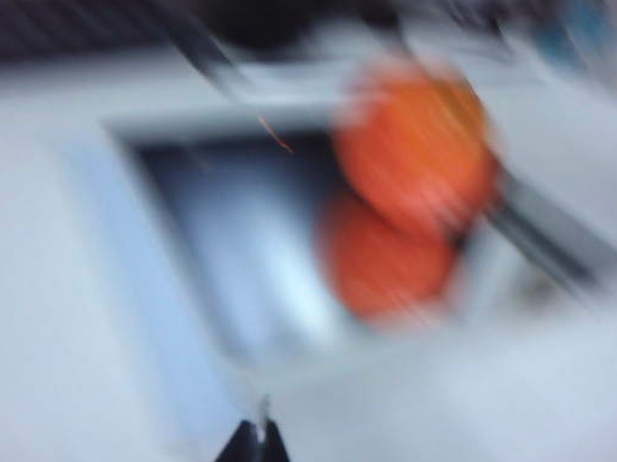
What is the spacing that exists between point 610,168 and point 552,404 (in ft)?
0.80

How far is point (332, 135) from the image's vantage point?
36.3cm

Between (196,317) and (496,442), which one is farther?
(196,317)

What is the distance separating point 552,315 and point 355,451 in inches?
5.01

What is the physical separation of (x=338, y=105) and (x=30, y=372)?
282 mm

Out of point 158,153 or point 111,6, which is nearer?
point 158,153

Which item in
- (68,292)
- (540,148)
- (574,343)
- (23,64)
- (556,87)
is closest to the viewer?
(68,292)

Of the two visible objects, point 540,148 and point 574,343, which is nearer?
point 574,343

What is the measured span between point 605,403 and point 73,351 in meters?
0.21

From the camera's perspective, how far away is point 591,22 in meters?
0.63

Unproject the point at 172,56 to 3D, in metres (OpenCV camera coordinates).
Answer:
(-0.106, -0.137, 0.427)

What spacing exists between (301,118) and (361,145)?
13.2cm

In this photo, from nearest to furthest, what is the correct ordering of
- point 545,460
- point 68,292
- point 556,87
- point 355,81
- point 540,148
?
point 545,460 < point 68,292 < point 540,148 < point 355,81 < point 556,87

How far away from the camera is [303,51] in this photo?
482 millimetres

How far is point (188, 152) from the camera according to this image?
31.9cm

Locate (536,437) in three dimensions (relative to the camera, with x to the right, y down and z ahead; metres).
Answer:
(0.085, 0.077, 0.207)

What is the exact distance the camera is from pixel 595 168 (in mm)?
394

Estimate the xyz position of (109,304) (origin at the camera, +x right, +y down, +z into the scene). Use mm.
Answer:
(-80, 30, 223)

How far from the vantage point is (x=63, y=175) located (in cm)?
28.6

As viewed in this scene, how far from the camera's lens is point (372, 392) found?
21.0cm

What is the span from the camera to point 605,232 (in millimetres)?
328

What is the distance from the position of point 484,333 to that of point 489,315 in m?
0.01

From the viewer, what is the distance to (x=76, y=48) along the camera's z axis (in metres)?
0.37
